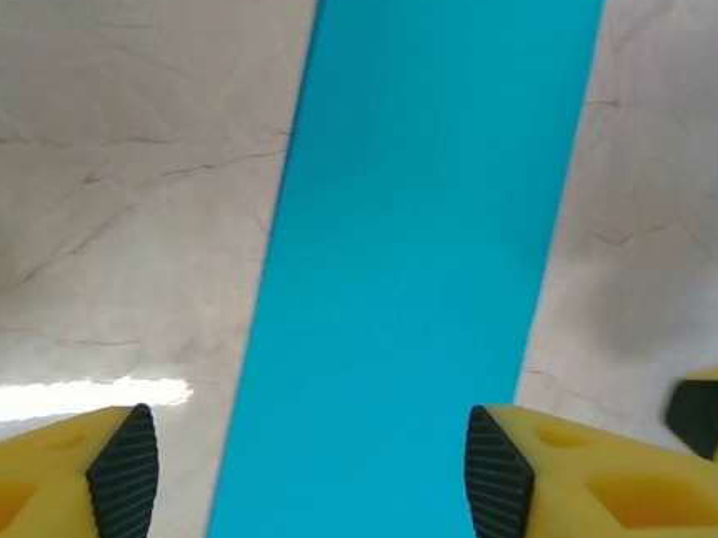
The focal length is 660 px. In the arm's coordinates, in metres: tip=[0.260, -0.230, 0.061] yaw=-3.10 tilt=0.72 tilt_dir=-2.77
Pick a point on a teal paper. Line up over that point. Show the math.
Teal paper: pixel (452, 47)
Spot straight below the gripper: (162, 334)
Error right in the picture ≈ 0.078 m
Error up in the picture ≈ 0.053 m
Picture right, in the arm's axes = (cos(yaw), sin(yaw)) = (cos(-3.10), sin(-3.10)) = (-0.999, -0.042)
Picture up, in the arm's axes = (-sin(yaw), cos(yaw)) = (0.042, -0.999)
Move = error right * picture right + error up * picture up = 0.078 * (-0.999, -0.042) + 0.053 * (0.042, -0.999) = (-0.076, -0.056) m
Goal = tip + move = (0.260, -0.230) + (-0.076, -0.056) = (0.184, -0.286) m
Distance to move = sqrt((-0.076)^2 + (-0.056)^2) = 0.094 m
Lined up to begin with (within 0.02 m)? 0.094 >= 0.02, so no
